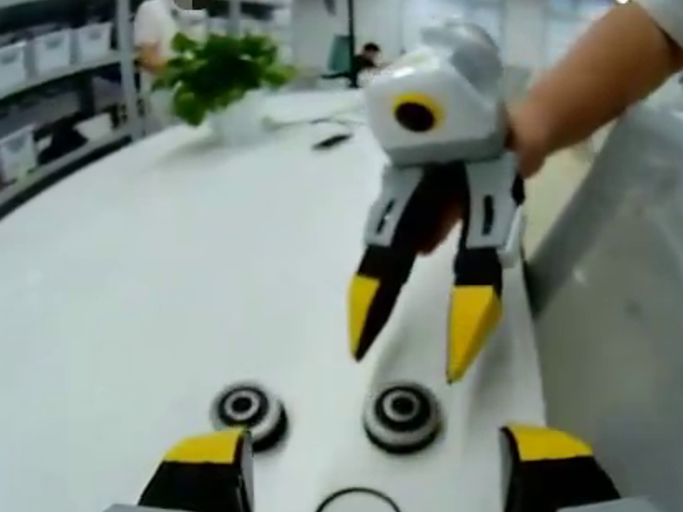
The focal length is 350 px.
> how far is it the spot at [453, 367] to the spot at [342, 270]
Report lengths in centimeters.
17.7 cm.
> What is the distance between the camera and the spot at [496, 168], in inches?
7.3 in.
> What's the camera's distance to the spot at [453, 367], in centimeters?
15.6 cm.
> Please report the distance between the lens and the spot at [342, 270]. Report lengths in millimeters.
321 mm.
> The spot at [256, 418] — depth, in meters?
0.173 m.
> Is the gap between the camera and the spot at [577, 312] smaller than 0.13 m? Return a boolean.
False
